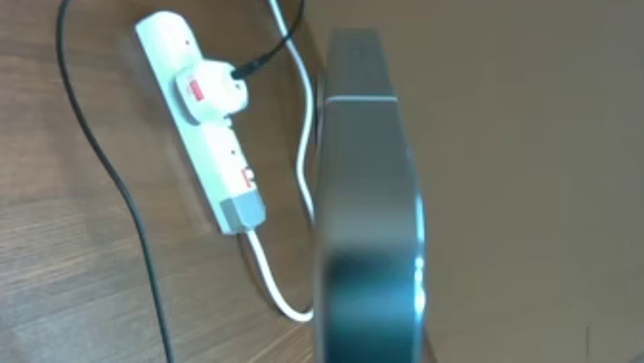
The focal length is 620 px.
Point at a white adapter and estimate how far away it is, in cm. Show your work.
Location: (203, 94)
Opposite edges: (171, 12), (259, 222)
Size in pixels = sqrt((259 - 171)^2 + (222 - 12)^2) = 228 px
Physical size ≈ 20.1 cm
Depth = focal length * physical size / size in pixels = 620 * 20.1 / 228 = 54.7 cm
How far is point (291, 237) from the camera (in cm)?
68.2
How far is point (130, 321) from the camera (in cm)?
43.4
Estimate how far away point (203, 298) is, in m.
0.514
